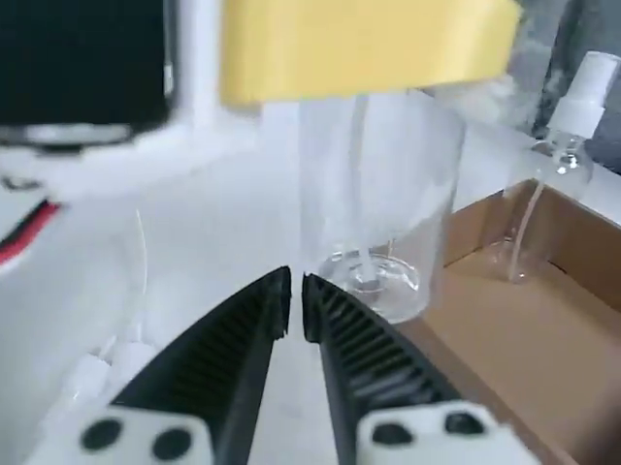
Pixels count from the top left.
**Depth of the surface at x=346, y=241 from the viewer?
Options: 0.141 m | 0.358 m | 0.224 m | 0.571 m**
0.358 m

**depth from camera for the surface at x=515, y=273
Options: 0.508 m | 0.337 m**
0.337 m

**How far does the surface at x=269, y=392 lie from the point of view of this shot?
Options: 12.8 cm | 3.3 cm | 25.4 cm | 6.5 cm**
25.4 cm

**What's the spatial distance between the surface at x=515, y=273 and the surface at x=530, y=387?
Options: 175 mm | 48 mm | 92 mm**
92 mm

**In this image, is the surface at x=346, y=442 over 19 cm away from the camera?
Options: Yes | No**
No

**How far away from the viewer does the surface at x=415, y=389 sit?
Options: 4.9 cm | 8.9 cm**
8.9 cm

